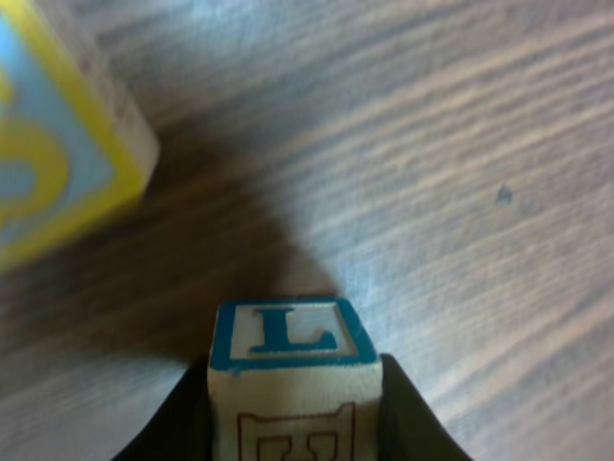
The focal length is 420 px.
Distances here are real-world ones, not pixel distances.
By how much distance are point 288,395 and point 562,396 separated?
0.372 feet

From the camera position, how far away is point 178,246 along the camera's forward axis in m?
0.090

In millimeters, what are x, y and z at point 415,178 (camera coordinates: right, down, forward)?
(26, -12, 100)

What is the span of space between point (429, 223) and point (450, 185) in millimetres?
11

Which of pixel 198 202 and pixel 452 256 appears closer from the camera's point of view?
pixel 198 202

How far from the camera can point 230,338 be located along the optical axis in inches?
3.20

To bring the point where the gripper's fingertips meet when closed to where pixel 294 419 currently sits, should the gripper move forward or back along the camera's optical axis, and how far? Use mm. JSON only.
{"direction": "back", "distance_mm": 23}

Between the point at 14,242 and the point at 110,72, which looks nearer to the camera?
the point at 14,242

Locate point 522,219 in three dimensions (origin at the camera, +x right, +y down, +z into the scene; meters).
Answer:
(0.057, -0.003, 0.112)

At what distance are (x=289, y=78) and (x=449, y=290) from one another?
0.069m

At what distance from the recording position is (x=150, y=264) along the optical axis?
0.090m

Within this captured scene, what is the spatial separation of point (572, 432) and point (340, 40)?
0.495 feet

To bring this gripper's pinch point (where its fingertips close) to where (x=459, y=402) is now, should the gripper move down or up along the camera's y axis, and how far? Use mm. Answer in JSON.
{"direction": "down", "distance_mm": 19}

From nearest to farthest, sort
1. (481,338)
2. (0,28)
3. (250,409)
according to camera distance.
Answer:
(0,28) → (250,409) → (481,338)

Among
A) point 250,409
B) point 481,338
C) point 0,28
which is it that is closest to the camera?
point 0,28

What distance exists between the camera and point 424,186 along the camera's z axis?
101 mm

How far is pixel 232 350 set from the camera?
0.253 feet

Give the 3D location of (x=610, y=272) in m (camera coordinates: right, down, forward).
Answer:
(0.090, 0.012, 0.126)

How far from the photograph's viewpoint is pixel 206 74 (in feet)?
0.266

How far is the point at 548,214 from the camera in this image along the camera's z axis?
11.3 cm

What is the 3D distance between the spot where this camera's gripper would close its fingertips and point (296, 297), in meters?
0.019

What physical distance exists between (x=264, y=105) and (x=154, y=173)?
2.7 cm

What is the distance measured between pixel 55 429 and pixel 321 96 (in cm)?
10.0

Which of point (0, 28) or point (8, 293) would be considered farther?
point (8, 293)

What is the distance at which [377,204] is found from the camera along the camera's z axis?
0.100 meters

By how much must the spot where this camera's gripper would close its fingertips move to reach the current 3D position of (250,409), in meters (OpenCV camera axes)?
(-0.005, -0.003, -0.024)

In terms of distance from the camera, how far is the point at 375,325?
0.363 feet
